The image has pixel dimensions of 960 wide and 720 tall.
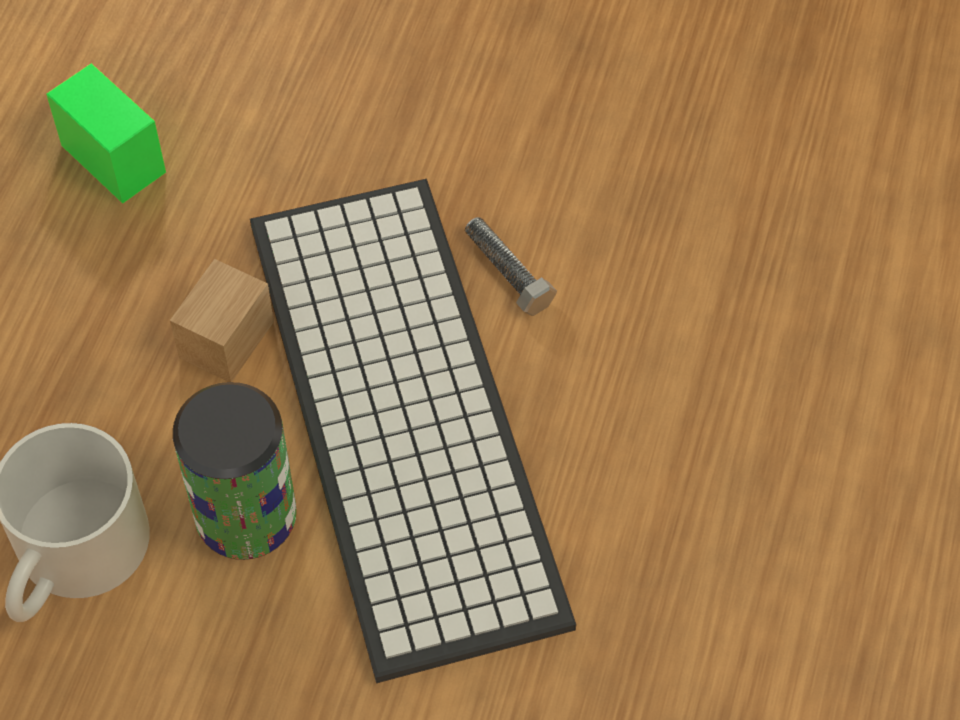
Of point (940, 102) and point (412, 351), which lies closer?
point (412, 351)

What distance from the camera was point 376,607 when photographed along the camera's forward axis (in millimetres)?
1206

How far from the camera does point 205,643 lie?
1211 millimetres

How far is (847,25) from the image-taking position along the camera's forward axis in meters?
1.474

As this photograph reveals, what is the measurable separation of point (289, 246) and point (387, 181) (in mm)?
97

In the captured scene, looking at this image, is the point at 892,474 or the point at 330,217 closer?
the point at 892,474

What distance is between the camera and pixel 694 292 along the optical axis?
4.424ft

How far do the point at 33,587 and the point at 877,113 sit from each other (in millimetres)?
697

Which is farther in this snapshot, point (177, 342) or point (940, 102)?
point (940, 102)

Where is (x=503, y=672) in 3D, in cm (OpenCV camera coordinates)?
(1.5, 19.5, 120.3)

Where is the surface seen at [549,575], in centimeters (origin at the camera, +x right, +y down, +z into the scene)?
(4.4, 13.7, 122.2)

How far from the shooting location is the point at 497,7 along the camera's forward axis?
58.27 inches

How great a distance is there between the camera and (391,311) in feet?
4.326

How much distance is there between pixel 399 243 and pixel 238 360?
14.2 cm

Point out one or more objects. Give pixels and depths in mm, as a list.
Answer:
- mug (68, 505): 1255 mm
- block (107, 132): 1338 mm

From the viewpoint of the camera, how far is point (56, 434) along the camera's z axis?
1.209 meters

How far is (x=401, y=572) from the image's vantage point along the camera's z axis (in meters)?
1.219

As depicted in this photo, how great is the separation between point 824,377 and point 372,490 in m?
0.320
